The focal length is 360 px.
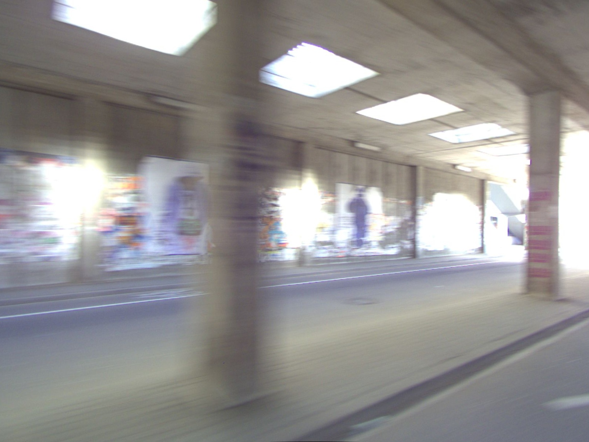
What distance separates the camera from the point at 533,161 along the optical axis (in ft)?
23.6

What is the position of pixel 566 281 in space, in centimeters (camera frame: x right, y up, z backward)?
(733, -156, -932)

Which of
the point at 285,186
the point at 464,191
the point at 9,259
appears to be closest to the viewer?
the point at 9,259

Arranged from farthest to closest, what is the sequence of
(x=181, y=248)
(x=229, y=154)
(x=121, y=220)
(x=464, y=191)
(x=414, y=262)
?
(x=464, y=191)
(x=414, y=262)
(x=181, y=248)
(x=121, y=220)
(x=229, y=154)

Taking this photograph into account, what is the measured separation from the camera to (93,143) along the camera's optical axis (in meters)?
9.54

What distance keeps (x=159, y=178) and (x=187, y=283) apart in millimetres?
3099

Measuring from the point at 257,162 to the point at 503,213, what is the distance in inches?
1172

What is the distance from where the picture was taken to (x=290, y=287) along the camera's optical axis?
9.35 metres

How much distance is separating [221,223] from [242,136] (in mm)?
706

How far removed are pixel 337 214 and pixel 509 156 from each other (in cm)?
947

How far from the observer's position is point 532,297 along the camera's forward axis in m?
7.10

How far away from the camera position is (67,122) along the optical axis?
9488mm

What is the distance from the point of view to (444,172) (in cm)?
1977

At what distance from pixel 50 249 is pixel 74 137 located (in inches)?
108

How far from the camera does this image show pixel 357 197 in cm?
1566

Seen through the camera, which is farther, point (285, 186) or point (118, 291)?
point (285, 186)

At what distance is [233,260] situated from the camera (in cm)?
285

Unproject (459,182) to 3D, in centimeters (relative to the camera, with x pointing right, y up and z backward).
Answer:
(967, 215, -2071)

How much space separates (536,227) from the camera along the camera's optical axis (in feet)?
23.4

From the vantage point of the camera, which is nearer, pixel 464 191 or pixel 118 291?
pixel 118 291

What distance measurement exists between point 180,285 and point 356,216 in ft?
27.8

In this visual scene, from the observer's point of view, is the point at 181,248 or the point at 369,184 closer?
the point at 181,248

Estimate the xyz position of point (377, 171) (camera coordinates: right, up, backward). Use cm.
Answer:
(382, 218, -1649)
